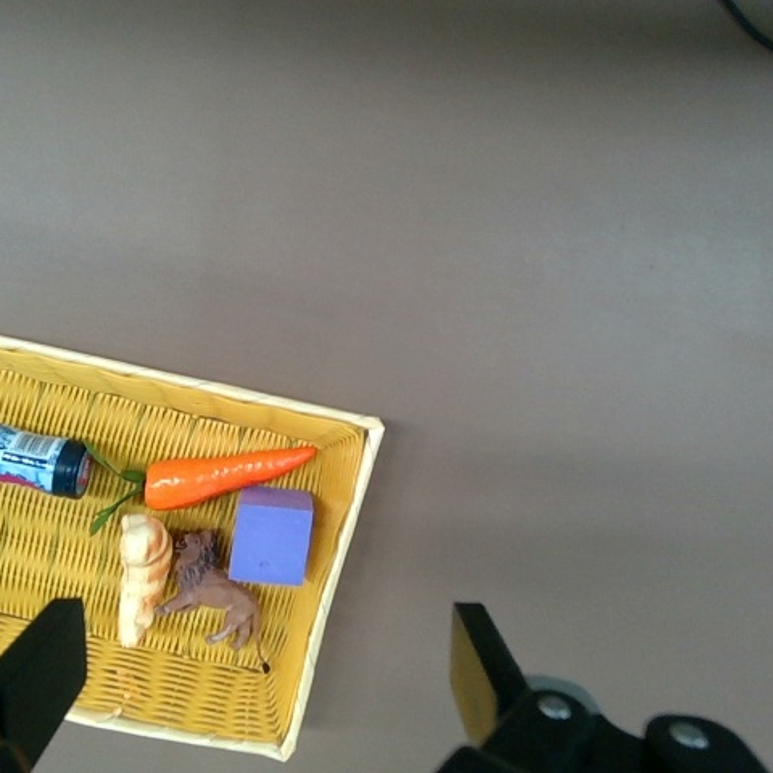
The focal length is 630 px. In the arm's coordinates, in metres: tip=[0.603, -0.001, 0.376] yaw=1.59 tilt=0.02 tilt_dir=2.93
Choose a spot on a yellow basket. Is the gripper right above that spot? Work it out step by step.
Yellow basket: pixel (184, 686)
Going straight down, the gripper lands at: (297, 423)
Offset right in the image ≈ -0.101 m
Offset up in the image ≈ -0.231 m
Image right, in the arm's axes = (cos(yaw), sin(yaw)) = (cos(1.59), sin(1.59)) = (-0.019, 1.000)
Image up, in the arm's axes = (-sin(yaw), cos(yaw)) = (-1.000, -0.019)
Move = offset right × image right + offset up × image up = -0.101 × (-0.019, 1.000) + (-0.231) × (-1.000, -0.019) = (0.233, -0.097) m
Target = tip + move = (0.603, -0.001) + (0.233, -0.097) = (0.836, -0.098) m
Length of the move = √(0.233² + (-0.097)²) = 0.252 m
Lined up (within 0.02 m)? 0.252 ≥ 0.02, so no
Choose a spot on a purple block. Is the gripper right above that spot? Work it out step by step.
Purple block: pixel (272, 537)
Going straight down, the gripper lands at: (297, 423)
Offset right in the image ≈ -0.020 m
Offset up in the image ≈ -0.087 m
Image right, in the arm's axes = (cos(yaw), sin(yaw)) = (cos(1.59), sin(1.59)) = (-0.019, 1.000)
Image up, in the arm's axes = (-sin(yaw), cos(yaw)) = (-1.000, -0.019)
Move = offset right × image right + offset up × image up = -0.020 × (-0.019, 1.000) + (-0.087) × (-1.000, -0.019) = (0.087, -0.018) m
Target = tip + move = (0.603, -0.001) + (0.087, -0.018) = (0.690, -0.019) m
Length of the move = √(0.087² + (-0.018)²) = 0.089 m
Lined up (within 0.02 m)? 0.089 ≥ 0.02, so no
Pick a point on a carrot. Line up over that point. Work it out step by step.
Carrot: pixel (223, 472)
Going straight down, the gripper lands at: (297, 423)
Offset right in the image ≈ -0.062 m
Offset up in the image ≈ -0.042 m
Image right, in the arm's axes = (cos(yaw), sin(yaw)) = (cos(1.59), sin(1.59)) = (-0.019, 1.000)
Image up, in the arm's axes = (-sin(yaw), cos(yaw)) = (-1.000, -0.019)
Move = offset right × image right + offset up × image up = -0.062 × (-0.019, 1.000) + (-0.042) × (-1.000, -0.019) = (0.043, -0.061) m
Target = tip + move = (0.603, -0.001) + (0.043, -0.061) = (0.646, -0.062) m
Length of the move = √(0.043² + (-0.061)²) = 0.075 m
Lined up before moving (within 0.02 m)? 0.075 ≥ 0.02, so no
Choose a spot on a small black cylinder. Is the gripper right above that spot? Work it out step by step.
Small black cylinder: pixel (36, 461)
Going straight down, the gripper lands at: (297, 423)
Offset right in the image ≈ -0.207 m
Offset up in the image ≈ -0.026 m
Image right, in the arm's axes = (cos(yaw), sin(yaw)) = (cos(1.59), sin(1.59)) = (-0.019, 1.000)
Image up, in the arm's axes = (-sin(yaw), cos(yaw)) = (-1.000, -0.019)
Move = offset right × image right + offset up × image up = -0.207 × (-0.019, 1.000) + (-0.026) × (-1.000, -0.019) = (0.030, -0.207) m
Target = tip + move = (0.603, -0.001) + (0.030, -0.207) = (0.633, -0.208) m
Length of the move = √(0.030² + (-0.207)²) = 0.209 m
Lined up (within 0.02 m)? 0.209 ≥ 0.02, so no
